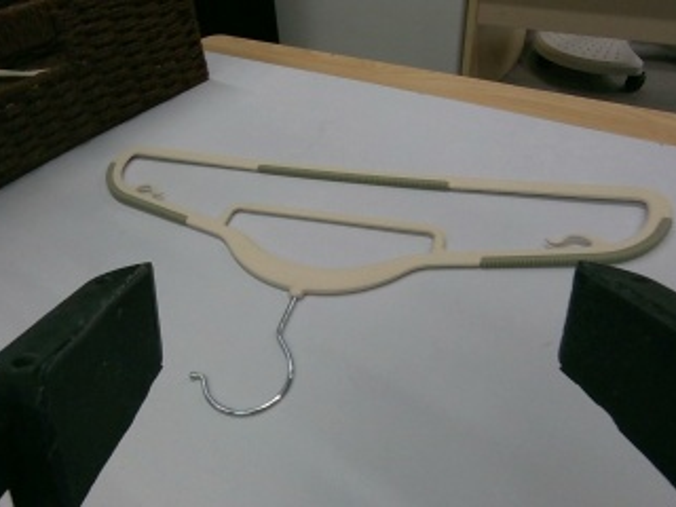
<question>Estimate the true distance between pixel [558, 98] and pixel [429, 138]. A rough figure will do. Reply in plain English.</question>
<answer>It comes to 0.16 m.</answer>
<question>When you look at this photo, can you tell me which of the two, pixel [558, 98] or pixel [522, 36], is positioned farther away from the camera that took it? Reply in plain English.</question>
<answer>I'd go with pixel [522, 36].</answer>
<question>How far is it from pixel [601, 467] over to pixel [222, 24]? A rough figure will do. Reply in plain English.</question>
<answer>About 1.52 m, straight-line.</answer>
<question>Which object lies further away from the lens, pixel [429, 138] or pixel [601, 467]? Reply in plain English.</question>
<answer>Pixel [429, 138], I'd say.</answer>
